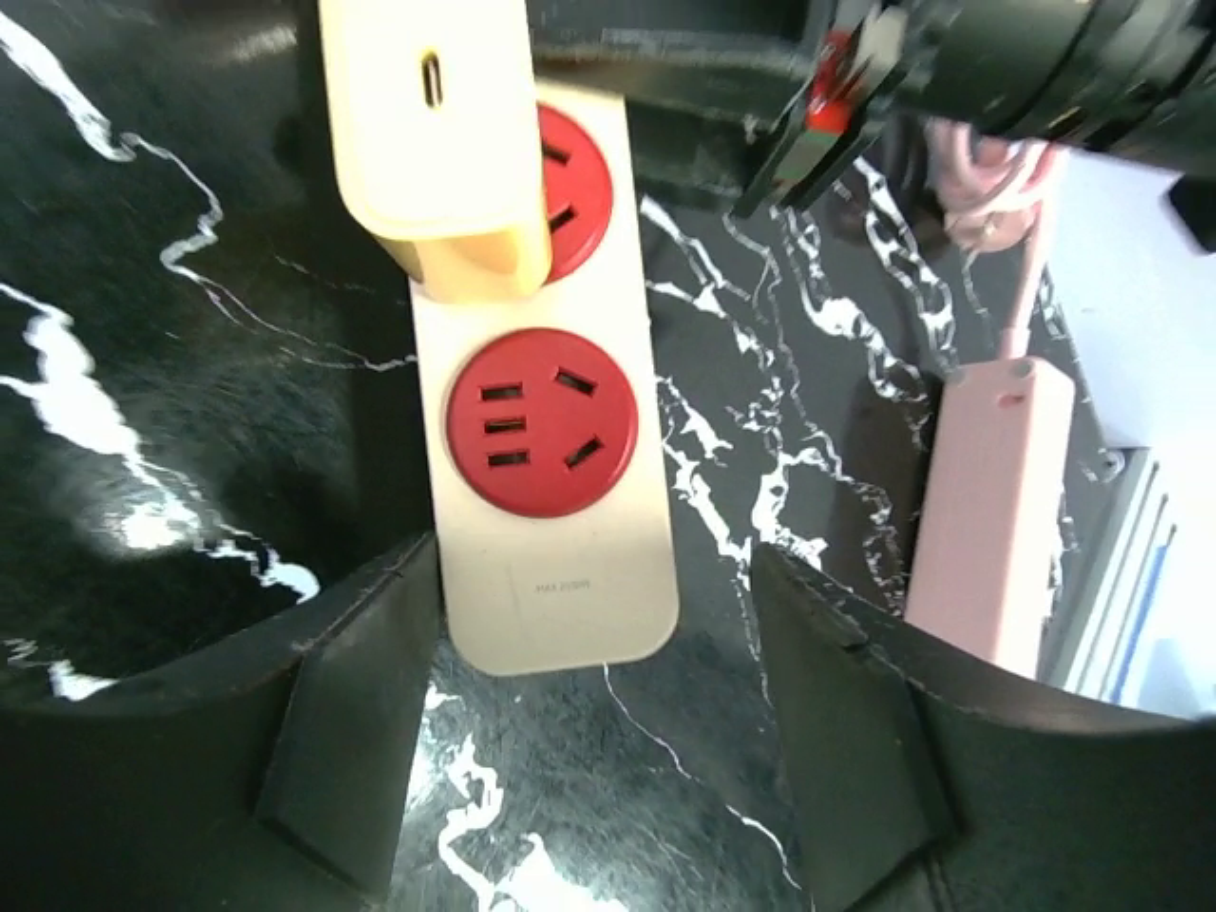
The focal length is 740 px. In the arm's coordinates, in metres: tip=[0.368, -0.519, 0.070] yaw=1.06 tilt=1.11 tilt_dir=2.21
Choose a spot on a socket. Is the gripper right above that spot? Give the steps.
Socket: pixel (555, 588)
Spot straight below the gripper: (601, 559)
Gap right in the picture ≈ -0.008 m
Gap up in the picture ≈ -0.006 m
Picture right, in the arm's axes = (cos(yaw), sin(yaw)) = (cos(1.06), sin(1.06)) = (0.489, 0.872)
Picture up, in the arm's axes = (-sin(yaw), cos(yaw)) = (-0.872, 0.489)
Move = gap right × picture right + gap up × picture up = -0.008 × (0.489, 0.872) + (-0.006) × (-0.872, 0.489) = (0.001, -0.010) m
Goal = tip + move = (0.368, -0.519) + (0.001, -0.010) = (0.369, -0.529) m
Length of the move = √(0.001² + (-0.010)²) = 0.010 m
Lined up (within 0.02 m)? 0.010 < 0.02, so yes
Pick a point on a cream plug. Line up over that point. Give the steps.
Cream plug: pixel (428, 114)
Spot straight below the gripper: (601, 559)
Gap right in the picture ≈ -0.052 m
Gap up in the picture ≈ 0.064 m
Picture right, in the arm's axes = (cos(yaw), sin(yaw)) = (cos(1.06), sin(1.06)) = (0.489, 0.872)
Picture up, in the arm's axes = (-sin(yaw), cos(yaw)) = (-0.872, 0.489)
Move = gap right × picture right + gap up × picture up = -0.052 × (0.489, 0.872) + 0.064 × (-0.872, 0.489) = (-0.081, -0.014) m
Goal = tip + move = (0.368, -0.519) + (-0.081, -0.014) = (0.287, -0.533) m
Length of the move = √((-0.081)² + (-0.014)²) = 0.082 m
Lined up to begin with (within 0.02 m)? 0.082 ≥ 0.02, so no
